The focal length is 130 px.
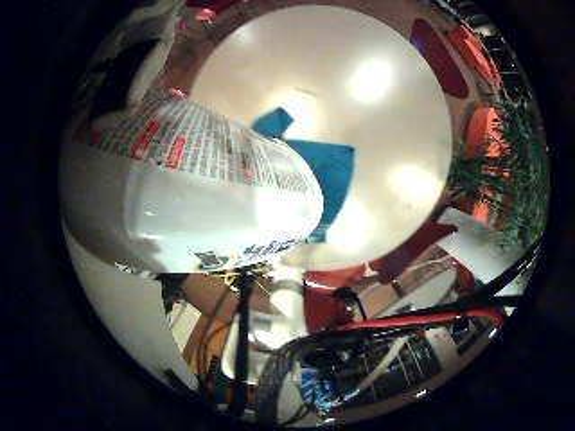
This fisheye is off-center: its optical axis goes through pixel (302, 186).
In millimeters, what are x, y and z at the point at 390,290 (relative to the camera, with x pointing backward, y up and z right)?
(-1356, -1607, 1250)

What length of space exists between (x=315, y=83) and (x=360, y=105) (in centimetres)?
13.6

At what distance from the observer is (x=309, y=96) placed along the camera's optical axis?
0.324 metres

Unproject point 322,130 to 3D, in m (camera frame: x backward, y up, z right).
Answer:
(-0.338, 0.126, 0.048)

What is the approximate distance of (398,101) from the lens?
0.322m

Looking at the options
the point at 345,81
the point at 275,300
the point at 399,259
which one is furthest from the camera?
the point at 399,259

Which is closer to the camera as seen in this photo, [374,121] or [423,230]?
[374,121]

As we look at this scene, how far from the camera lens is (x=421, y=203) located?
370mm

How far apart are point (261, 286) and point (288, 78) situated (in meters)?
1.811

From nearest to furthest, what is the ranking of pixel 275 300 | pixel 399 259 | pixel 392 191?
pixel 275 300, pixel 392 191, pixel 399 259

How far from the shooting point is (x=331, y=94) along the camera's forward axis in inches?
12.72

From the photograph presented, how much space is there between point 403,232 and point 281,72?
637mm

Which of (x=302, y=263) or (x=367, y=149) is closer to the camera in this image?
(x=367, y=149)

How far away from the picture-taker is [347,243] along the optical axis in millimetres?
386

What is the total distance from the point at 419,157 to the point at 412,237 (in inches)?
18.34

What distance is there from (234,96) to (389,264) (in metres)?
0.899

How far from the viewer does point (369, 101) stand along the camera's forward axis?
1.066 feet

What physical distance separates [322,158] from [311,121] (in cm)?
10.3

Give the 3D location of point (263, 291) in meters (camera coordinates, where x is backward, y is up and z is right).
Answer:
(-1.198, -1.275, -0.460)

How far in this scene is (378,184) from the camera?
14.17 inches

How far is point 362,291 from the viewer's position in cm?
135.6

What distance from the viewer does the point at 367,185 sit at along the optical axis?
0.361 metres

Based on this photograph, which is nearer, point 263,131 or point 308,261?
point 263,131
